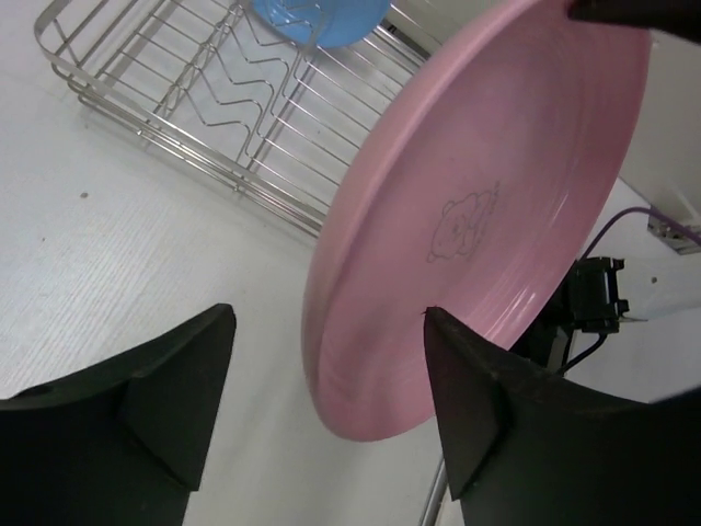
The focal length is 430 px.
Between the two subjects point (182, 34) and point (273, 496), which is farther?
point (182, 34)

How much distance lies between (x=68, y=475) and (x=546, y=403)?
7.3 centimetres

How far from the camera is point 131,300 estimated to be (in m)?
0.415

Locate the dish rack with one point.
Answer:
(164, 99)

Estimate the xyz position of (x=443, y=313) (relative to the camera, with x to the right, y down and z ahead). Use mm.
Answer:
(31, 14, 132)

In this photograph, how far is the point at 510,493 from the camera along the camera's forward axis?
73 mm

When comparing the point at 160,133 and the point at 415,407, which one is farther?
the point at 160,133

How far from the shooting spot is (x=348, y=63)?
570 millimetres

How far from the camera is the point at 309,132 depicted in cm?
52.5

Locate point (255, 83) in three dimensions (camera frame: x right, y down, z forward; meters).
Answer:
(-0.102, -0.217, 0.508)

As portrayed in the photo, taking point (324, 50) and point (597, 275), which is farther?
point (324, 50)

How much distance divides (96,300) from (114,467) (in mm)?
379

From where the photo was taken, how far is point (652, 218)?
0.749 m

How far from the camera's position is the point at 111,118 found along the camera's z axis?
1.438ft

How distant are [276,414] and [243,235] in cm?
19.4

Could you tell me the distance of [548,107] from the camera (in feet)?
0.604

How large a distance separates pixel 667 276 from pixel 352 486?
0.392 meters

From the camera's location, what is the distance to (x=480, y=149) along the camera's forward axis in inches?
6.89
